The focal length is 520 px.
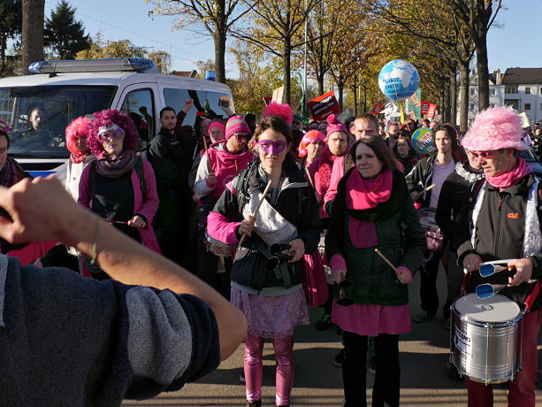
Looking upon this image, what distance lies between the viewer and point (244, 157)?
545 centimetres

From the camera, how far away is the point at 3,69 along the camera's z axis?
45.8 meters

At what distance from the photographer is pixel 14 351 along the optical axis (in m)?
0.85

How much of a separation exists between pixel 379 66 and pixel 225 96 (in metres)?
24.6

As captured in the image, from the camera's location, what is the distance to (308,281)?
3788 mm

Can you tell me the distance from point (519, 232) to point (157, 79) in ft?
17.4

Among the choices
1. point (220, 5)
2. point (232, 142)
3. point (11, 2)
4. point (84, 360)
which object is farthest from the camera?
point (11, 2)

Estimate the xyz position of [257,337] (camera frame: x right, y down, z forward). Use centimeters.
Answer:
(-9, 91, 358)

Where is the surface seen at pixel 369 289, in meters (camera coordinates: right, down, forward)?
(0.64, 0.56, 3.41)

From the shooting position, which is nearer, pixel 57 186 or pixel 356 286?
pixel 57 186

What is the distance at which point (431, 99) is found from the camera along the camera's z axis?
58474 mm

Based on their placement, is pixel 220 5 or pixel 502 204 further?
pixel 220 5

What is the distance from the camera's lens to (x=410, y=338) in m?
4.97

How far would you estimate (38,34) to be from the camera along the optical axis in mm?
9607

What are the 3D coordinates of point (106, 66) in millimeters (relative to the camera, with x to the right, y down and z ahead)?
(-2295, -1907, 7375)

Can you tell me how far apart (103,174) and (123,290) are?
3563 mm

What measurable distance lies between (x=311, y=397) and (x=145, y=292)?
10.5 ft

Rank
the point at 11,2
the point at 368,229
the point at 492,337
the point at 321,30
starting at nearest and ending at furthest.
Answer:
the point at 492,337, the point at 368,229, the point at 321,30, the point at 11,2

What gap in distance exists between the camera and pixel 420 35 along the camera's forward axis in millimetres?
14159

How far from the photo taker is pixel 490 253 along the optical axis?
10.4 feet

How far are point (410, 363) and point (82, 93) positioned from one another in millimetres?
4759

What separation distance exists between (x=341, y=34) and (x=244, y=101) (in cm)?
1896

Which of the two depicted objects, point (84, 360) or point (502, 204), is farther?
point (502, 204)
